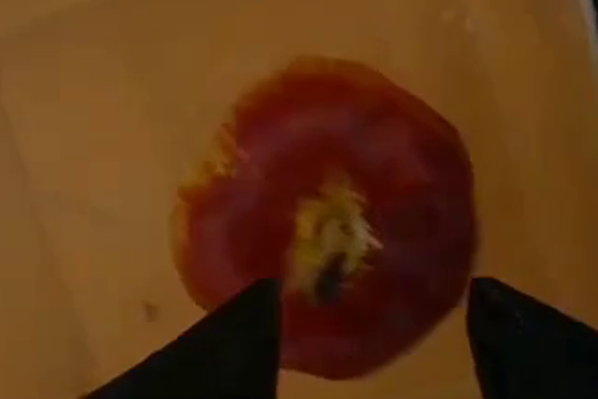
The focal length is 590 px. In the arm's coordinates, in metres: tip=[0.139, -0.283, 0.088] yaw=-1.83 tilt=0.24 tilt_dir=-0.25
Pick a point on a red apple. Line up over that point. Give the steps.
Red apple: pixel (328, 216)
Where the gripper would land: (374, 282)
Error right in the image ~ -0.010 m
Error up in the image ~ 0.014 m
Image right, in the arm's axes = (cos(yaw), sin(yaw)) = (cos(-1.83), sin(-1.83)) = (-0.256, -0.967)
Image up, in the arm's axes = (-sin(yaw), cos(yaw)) = (0.967, -0.256)
Move = error right * image right + error up * image up = -0.010 * (-0.256, -0.967) + 0.014 * (0.967, -0.256) = (0.016, 0.006) m
Goal = tip + move = (0.139, -0.283) + (0.016, 0.006) = (0.155, -0.277) m
Distance to move = sqrt(0.016**2 + 0.006**2) = 0.017 m
Lined up before moving (within 0.02 m)? 0.017 < 0.02, so yes
